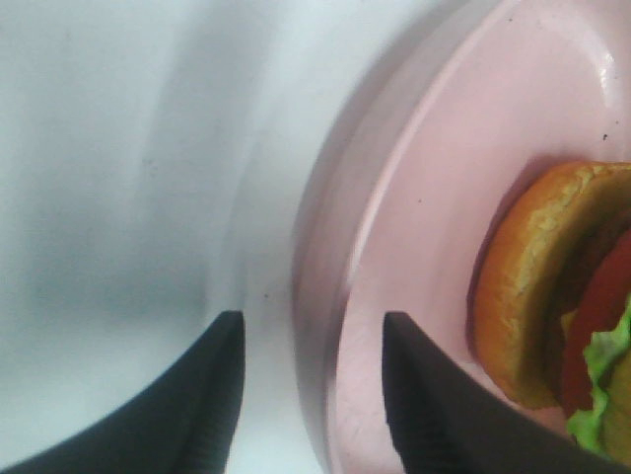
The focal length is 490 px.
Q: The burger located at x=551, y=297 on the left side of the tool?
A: No.
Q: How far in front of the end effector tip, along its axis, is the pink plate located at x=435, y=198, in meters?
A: 0.061 m.
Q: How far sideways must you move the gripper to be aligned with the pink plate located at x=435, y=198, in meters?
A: Right: 0.043 m.
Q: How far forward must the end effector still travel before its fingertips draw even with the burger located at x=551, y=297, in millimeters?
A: 55 mm.
